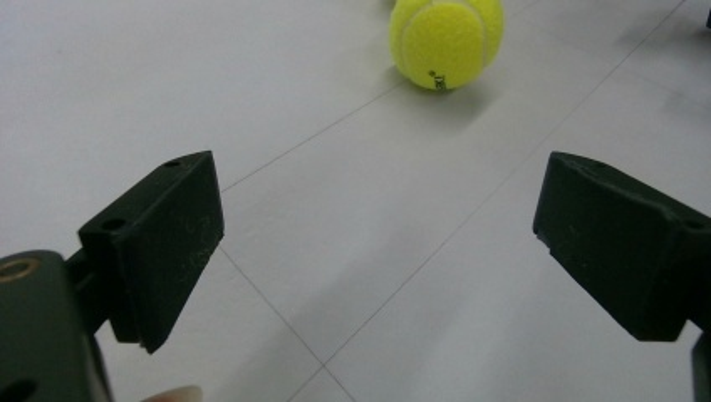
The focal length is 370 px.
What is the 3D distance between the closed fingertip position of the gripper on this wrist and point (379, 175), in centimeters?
8.4

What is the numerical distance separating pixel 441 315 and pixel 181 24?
26.1cm

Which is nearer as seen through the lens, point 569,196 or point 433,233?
point 569,196

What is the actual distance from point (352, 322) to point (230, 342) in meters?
0.05

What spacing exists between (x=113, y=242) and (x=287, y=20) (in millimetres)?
256

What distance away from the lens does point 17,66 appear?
0.718 ft

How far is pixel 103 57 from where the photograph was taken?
230 millimetres

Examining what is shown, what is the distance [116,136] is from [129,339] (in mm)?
160

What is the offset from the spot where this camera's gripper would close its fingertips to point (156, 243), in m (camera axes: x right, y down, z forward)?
(-0.043, 0.013, -0.039)

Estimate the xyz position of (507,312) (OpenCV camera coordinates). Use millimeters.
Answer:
(64, 47, 153)

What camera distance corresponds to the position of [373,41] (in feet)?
0.88

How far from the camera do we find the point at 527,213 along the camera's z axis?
0.18 metres

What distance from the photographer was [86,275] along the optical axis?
6.3 cm

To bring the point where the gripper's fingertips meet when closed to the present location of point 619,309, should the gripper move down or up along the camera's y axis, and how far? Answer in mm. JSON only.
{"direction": "down", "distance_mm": 26}

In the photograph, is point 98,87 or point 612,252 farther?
point 98,87

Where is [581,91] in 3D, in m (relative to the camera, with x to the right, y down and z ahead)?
(0.159, -0.078, 0.255)

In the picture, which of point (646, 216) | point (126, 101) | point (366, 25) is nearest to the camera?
point (646, 216)

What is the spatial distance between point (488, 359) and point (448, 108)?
150 mm

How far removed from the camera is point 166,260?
72mm

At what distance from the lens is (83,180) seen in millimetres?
172

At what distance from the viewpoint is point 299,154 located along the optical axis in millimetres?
194

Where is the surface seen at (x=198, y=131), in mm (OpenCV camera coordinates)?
(-85, -38, 197)

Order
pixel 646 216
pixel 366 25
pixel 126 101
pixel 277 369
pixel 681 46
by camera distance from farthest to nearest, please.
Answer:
pixel 681 46
pixel 366 25
pixel 126 101
pixel 277 369
pixel 646 216

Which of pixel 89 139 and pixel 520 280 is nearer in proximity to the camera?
pixel 520 280

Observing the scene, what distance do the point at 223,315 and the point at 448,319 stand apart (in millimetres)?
89

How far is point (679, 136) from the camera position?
0.23 m

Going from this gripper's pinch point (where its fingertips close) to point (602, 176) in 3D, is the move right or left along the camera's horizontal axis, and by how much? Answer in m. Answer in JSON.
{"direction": "right", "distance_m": 0.049}
